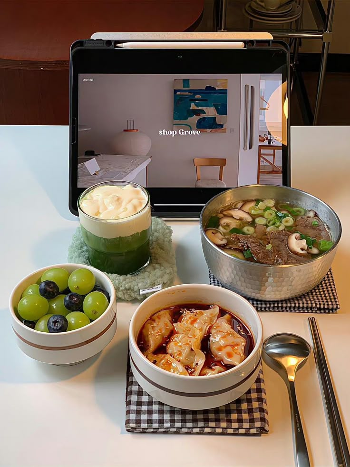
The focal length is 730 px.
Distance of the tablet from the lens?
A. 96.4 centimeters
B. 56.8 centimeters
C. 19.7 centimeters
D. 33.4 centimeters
A
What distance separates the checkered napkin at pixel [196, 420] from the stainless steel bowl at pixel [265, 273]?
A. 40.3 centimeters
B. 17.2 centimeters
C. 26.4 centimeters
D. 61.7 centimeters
B
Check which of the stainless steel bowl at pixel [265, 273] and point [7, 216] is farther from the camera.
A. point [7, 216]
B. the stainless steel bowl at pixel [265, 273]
A
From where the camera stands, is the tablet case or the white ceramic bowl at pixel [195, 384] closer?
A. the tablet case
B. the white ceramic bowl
B
